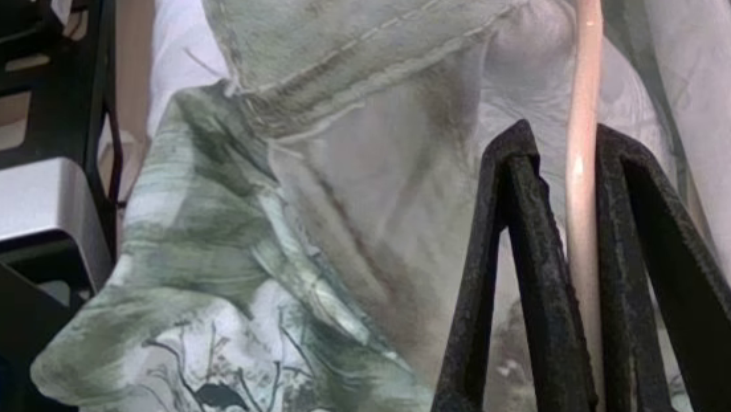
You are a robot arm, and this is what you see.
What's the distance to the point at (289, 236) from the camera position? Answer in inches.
16.4 inches from the camera.
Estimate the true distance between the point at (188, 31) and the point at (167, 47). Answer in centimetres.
Roughly 2.8 centimetres.
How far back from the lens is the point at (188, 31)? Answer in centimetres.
It's 58.7 centimetres away.
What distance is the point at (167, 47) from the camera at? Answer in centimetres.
The point at (167, 47) sits about 60.8 centimetres away.
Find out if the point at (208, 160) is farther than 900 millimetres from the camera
No.
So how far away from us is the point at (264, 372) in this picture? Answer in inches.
Roughly 15.7 inches from the viewpoint.
